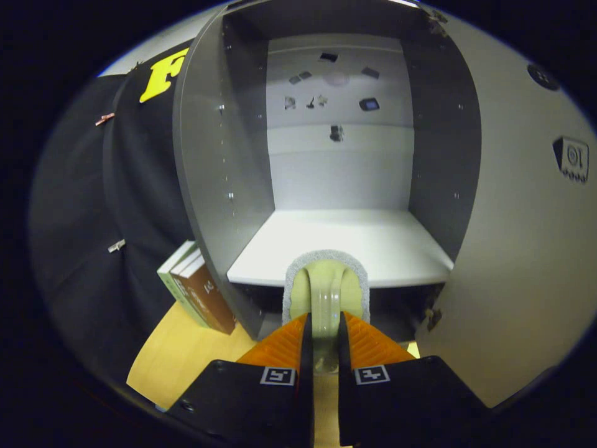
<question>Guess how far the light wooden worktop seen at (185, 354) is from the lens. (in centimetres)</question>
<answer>41.1 centimetres</answer>
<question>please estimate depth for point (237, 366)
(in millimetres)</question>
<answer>68 millimetres</answer>
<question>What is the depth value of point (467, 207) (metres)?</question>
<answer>0.209 metres</answer>
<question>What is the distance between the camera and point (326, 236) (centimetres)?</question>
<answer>37.5 centimetres</answer>
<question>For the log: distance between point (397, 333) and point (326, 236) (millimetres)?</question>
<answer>284 millimetres</answer>
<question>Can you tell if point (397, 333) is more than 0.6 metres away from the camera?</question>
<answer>no</answer>
